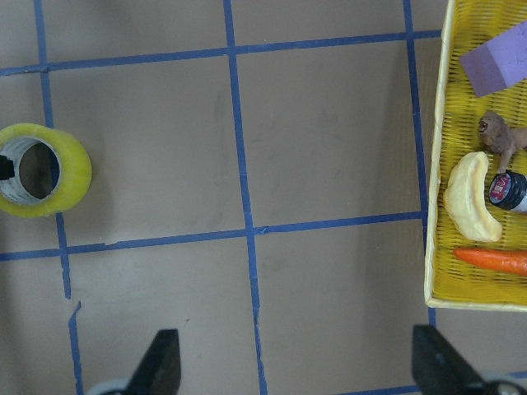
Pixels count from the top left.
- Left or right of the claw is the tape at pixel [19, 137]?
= left
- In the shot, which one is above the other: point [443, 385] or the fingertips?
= the fingertips
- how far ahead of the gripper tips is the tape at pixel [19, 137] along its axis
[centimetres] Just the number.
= 29.3
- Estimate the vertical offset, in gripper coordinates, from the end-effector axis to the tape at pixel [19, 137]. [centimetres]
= up by 9.9
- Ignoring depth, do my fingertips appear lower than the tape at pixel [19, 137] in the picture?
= yes
